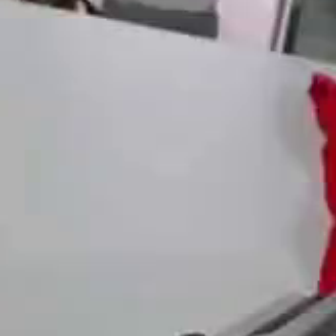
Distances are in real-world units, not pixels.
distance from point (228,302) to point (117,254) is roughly 5.3 cm
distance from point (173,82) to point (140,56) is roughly 4.6 cm
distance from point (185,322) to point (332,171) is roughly 13.5 cm
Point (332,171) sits 36.8 cm from the camera.
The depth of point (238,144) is 40.0 cm.
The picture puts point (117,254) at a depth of 30.8 cm.
